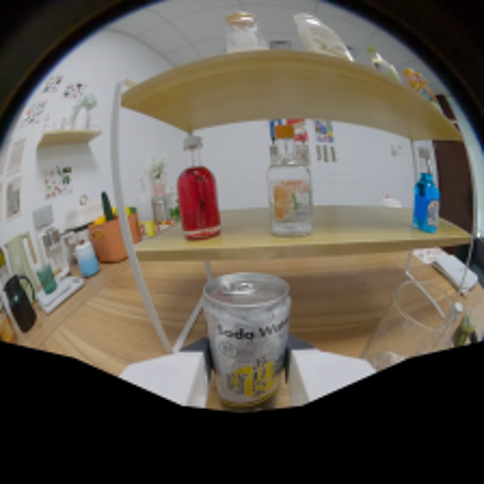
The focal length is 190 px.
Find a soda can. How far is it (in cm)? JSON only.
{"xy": [247, 338], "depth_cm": 8.6}
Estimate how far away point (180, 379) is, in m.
0.064
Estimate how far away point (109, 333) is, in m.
0.241
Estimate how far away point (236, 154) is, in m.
1.811
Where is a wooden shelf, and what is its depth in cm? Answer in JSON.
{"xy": [357, 227], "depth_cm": 16.8}
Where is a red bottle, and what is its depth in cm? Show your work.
Pixel: (199, 197)
Edges: (178, 188), (215, 183)
Size in the image = √((215 − 178)² + (188 − 183)²) = 37 px
Real size ≈ 3.4 cm
Distance = focal length × real size ÷ size in the image = 190 × 3.4 ÷ 37 = 17.5 cm
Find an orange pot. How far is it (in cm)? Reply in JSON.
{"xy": [109, 238], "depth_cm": 52.5}
